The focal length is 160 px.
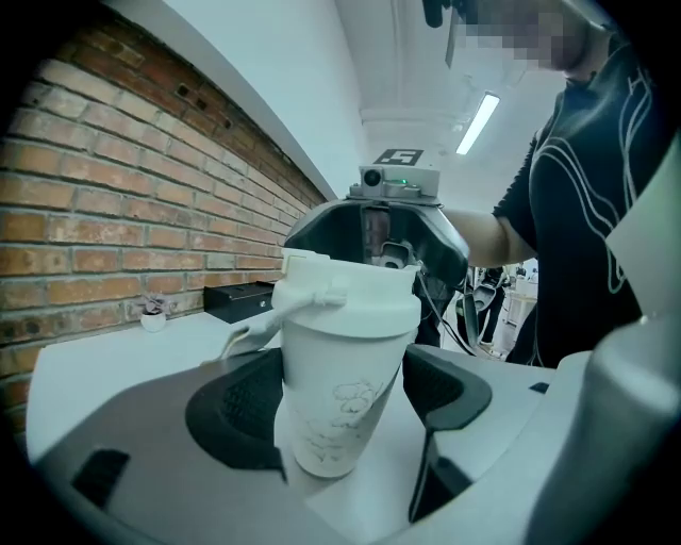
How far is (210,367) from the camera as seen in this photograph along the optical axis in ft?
0.164

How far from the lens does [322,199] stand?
1196 mm

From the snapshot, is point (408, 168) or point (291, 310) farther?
point (408, 168)

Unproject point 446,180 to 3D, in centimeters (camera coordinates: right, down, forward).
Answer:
(202.9, -175.9, 252.0)

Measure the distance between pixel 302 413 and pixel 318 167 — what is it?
0.930 meters

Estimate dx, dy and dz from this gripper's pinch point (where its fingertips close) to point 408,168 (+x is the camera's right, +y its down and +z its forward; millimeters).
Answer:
(63, -162, 35)

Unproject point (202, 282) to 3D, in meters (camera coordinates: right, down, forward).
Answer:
(-0.417, 0.033, 0.397)

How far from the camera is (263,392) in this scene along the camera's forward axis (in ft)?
0.197

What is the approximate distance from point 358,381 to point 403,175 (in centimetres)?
18.6

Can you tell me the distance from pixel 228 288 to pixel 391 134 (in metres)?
2.969

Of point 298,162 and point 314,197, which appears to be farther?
point 314,197

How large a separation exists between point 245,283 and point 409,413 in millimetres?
629

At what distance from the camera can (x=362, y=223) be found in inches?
6.78

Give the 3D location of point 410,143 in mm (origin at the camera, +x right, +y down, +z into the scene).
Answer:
(1154, -2143, 2130)

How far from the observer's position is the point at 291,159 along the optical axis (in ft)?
2.169

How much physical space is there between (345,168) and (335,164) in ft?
0.865

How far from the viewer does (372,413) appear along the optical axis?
71 mm

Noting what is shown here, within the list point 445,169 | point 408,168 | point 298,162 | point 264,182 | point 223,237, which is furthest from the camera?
point 445,169

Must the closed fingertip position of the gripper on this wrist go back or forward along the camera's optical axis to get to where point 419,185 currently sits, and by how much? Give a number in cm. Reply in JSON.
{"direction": "forward", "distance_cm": 3.9}

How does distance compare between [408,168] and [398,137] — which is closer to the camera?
[408,168]

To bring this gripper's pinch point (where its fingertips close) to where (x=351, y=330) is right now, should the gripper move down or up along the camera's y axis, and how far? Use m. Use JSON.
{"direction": "up", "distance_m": 0.032}

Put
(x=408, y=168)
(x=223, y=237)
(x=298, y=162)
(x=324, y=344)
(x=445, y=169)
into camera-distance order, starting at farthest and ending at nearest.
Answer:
(x=445, y=169), (x=298, y=162), (x=223, y=237), (x=408, y=168), (x=324, y=344)

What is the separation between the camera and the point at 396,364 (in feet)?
0.230

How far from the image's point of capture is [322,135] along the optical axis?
73.6 centimetres

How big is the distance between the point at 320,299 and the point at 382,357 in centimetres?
3.7

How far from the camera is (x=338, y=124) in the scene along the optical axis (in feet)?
3.035

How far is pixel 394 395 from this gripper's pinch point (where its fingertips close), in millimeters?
182
